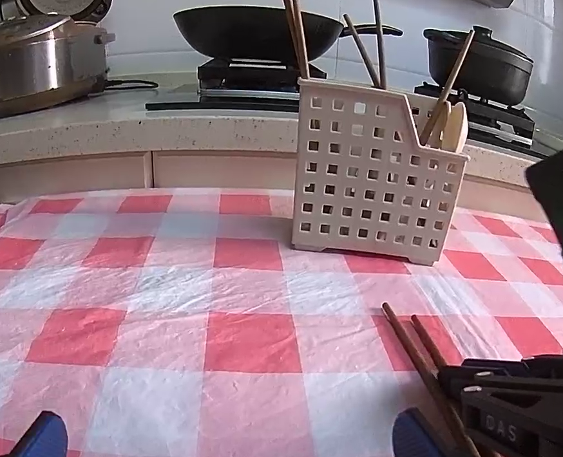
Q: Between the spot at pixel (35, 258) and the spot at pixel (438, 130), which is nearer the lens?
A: The spot at pixel (35, 258)
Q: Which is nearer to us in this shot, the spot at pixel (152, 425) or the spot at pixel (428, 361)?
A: The spot at pixel (152, 425)
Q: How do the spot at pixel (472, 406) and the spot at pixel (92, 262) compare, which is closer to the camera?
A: The spot at pixel (472, 406)
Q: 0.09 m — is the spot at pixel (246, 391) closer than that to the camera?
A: No
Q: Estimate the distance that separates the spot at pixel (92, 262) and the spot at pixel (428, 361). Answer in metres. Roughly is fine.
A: 0.27 m
